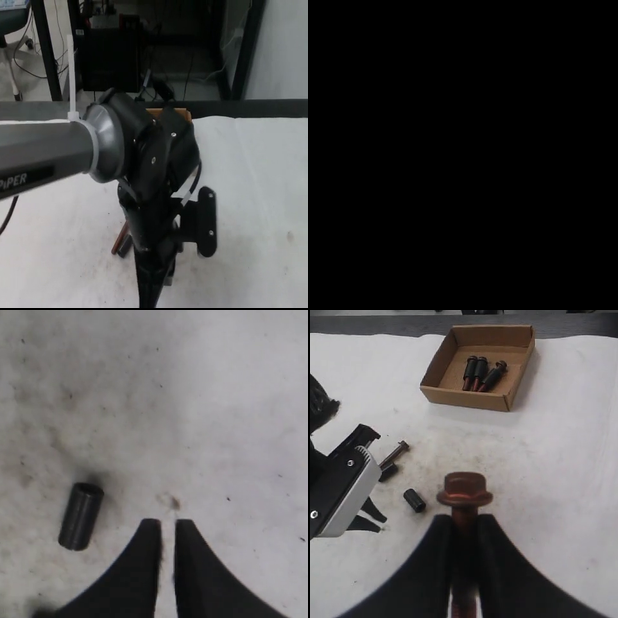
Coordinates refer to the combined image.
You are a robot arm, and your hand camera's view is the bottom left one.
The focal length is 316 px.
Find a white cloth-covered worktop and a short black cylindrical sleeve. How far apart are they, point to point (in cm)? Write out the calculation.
White cloth-covered worktop: pixel (257, 407), depth ≈ 17.6 cm
Short black cylindrical sleeve: pixel (81, 515), depth ≈ 17.6 cm
Offset in the image plane ≈ 11.4 cm
Depth offset = 17.6 − 17.6 = 0.0 cm
Distance = √(offset in the image plane² + depth offset²) = √(11.4² + 0.0²) = 11.4 cm
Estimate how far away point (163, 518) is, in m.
0.189
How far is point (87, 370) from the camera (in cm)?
17.8
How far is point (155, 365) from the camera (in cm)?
17.5
